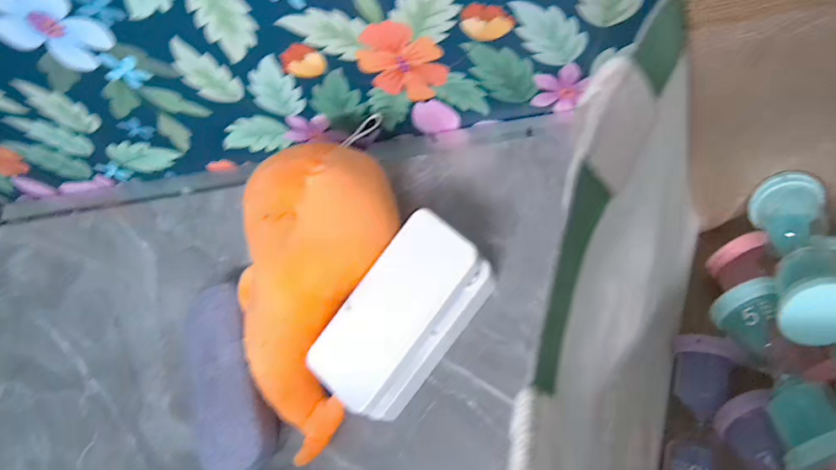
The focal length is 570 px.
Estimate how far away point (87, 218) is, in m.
0.63
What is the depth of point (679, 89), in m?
0.23
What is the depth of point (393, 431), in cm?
44.3
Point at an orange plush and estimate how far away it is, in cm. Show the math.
Position in the image: (317, 200)
Edge pixels: (266, 400), (339, 146)
Size in pixels = sqrt((339 - 266)^2 + (400 - 146)^2) = 264 px
Physical size: about 19.0 cm
Depth = focal length * physical size / size in pixels = 570 * 19.0 / 264 = 41.0 cm
